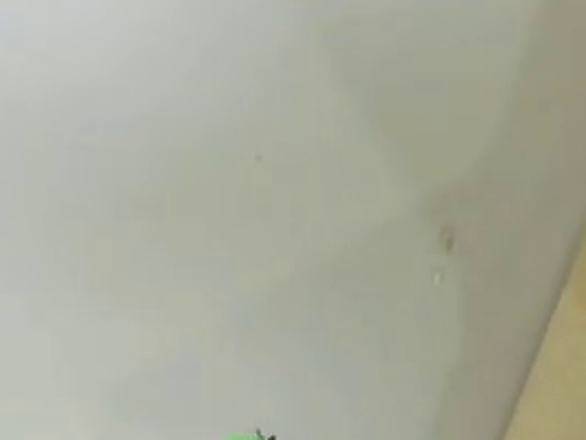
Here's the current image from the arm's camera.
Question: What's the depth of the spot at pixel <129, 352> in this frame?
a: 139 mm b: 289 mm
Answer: b

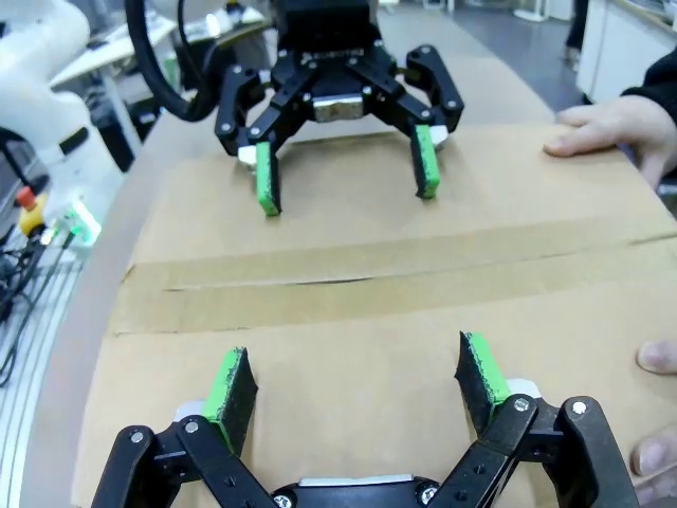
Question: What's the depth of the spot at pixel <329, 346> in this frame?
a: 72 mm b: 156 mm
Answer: b

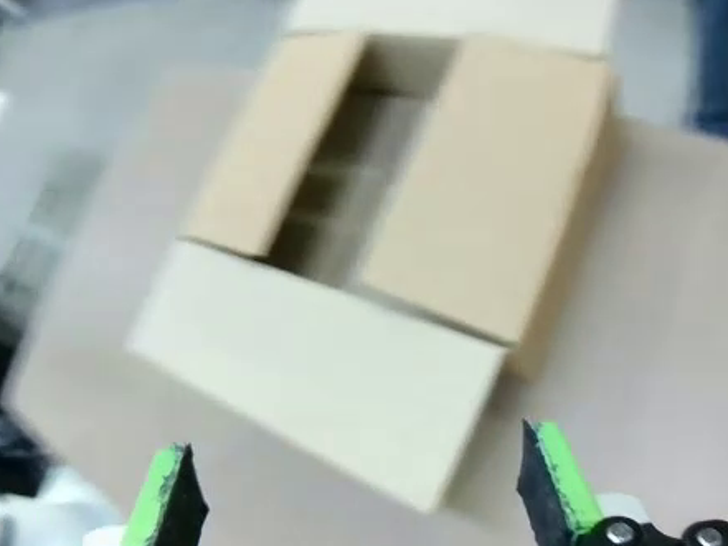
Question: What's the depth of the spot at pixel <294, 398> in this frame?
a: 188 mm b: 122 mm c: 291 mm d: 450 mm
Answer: d

